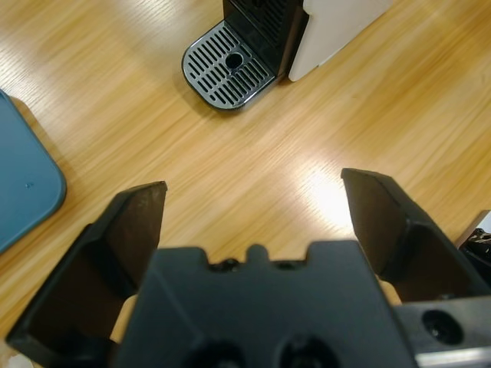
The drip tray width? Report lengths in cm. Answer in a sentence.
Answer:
I'd estimate 8.4 cm.
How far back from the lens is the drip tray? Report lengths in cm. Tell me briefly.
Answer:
Depth: 24.2 cm.
